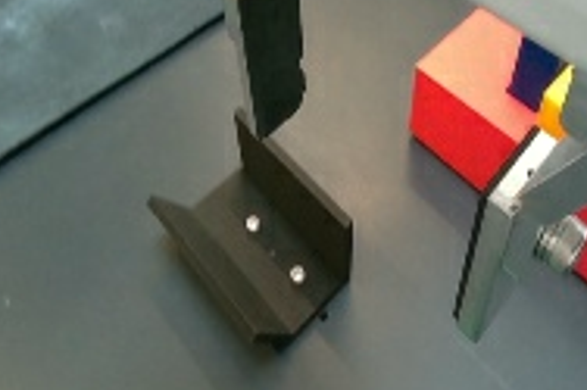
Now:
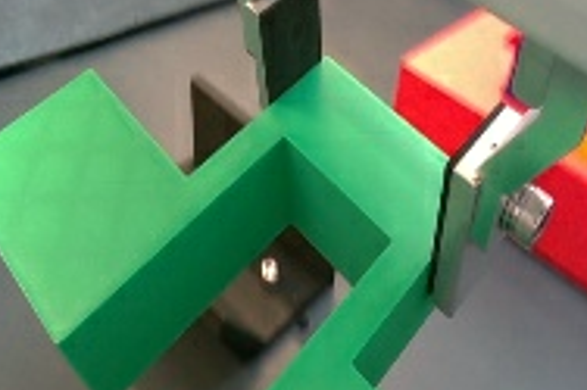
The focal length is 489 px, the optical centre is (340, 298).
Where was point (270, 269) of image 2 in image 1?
[298, 275]
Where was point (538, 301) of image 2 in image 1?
[529, 286]
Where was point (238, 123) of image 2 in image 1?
[271, 154]
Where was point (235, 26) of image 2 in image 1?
hidden
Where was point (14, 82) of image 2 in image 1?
[104, 104]
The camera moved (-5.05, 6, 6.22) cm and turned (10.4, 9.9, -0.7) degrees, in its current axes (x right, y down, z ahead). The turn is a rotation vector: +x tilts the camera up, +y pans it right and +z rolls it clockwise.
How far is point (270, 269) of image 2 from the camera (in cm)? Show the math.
Match in image 1: (298, 275)
Lens distortion: small, but non-square pixels can throw off triangulation
Depth by eye ≈ 26.6 cm
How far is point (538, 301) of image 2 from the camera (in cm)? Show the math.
Match in image 1: (529, 286)
Lens distortion: small
With the camera's turn undone = (529, 286) rotated by (-10.4, -9.9, 0.7) degrees = (438, 376)
Disparity in x = 438 - 538 = -100 px
Pixels from centre = 438 - 340 = 98 px
Depth = (focal length · move right - pixels from centre · move ahead) / disparity = (489 · (-5.05) - 98 · 6.22) / (-100) = (-2469.45 - 609.56) / (-100) = -3079.01 / (-100) = 30.8 cm
